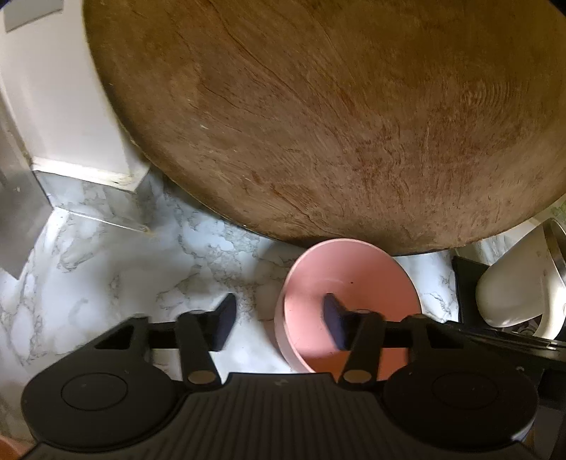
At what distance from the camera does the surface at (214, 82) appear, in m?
0.108 m.
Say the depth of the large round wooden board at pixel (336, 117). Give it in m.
0.125 m.
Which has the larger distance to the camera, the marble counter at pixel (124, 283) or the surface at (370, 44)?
The marble counter at pixel (124, 283).
